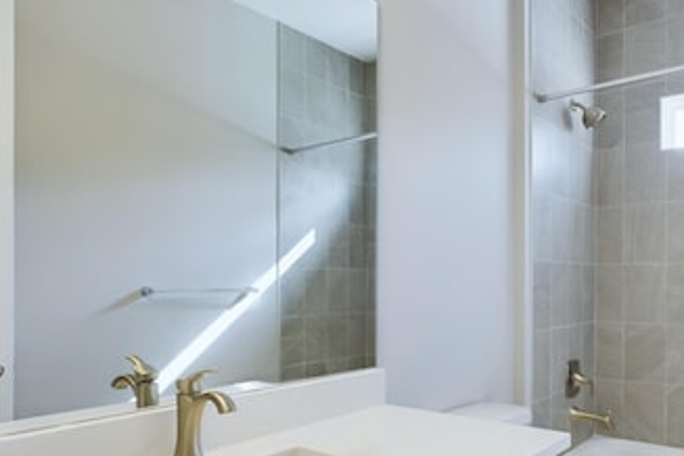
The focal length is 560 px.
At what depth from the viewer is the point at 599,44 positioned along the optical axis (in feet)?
9.41

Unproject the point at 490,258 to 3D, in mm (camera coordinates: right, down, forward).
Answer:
(562, 123, 2054)

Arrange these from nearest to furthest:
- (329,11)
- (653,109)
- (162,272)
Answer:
(162,272) → (329,11) → (653,109)

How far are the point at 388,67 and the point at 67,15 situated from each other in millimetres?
864

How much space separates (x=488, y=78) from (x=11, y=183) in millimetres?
1671

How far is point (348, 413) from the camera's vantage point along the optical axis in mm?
1312

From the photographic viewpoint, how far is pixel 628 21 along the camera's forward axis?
2.79 meters

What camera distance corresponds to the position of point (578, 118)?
2.63m

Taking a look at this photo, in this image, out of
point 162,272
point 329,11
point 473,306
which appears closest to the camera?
point 162,272

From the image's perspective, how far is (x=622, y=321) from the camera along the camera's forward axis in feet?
8.60

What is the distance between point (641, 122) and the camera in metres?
2.67

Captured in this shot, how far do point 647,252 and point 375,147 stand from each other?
5.69 feet

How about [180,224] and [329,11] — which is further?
[329,11]

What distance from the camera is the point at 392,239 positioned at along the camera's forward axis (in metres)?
1.61

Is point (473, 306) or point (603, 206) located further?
point (603, 206)

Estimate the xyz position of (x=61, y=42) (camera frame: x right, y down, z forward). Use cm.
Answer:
(-45, -29, 101)

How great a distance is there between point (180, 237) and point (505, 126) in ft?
4.92

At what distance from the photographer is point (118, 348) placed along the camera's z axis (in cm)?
100

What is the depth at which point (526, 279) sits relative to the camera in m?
2.16

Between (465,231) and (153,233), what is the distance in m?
1.14

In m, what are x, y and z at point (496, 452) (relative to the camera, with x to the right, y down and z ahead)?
(0.28, 0.41, 0.95)

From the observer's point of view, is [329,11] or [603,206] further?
[603,206]

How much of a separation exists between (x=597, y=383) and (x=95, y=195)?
249 centimetres
